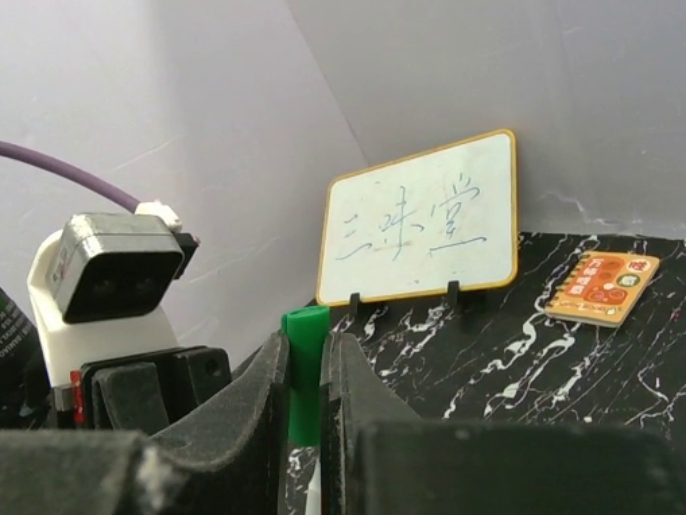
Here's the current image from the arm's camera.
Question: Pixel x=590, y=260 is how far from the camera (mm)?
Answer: I'd estimate 587 millimetres.

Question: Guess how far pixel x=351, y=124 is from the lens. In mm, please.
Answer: Around 907 millimetres.

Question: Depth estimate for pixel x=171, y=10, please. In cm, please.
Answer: It's about 73.8 centimetres away.

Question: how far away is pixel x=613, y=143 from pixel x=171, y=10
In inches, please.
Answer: My estimate is 23.4 inches.

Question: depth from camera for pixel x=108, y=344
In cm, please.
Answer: About 21.8 centimetres.

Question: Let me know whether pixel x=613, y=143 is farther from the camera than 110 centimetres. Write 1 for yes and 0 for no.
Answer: 0

